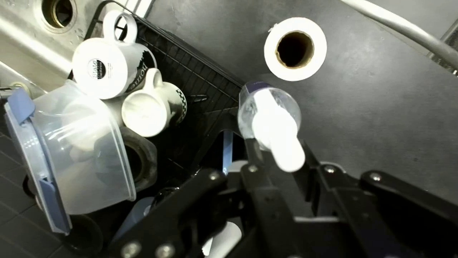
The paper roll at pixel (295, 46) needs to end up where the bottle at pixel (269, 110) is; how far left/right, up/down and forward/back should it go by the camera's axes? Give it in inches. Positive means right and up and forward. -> [-2.1, -3.5, -5.7]
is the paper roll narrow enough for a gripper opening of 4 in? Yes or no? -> Yes.
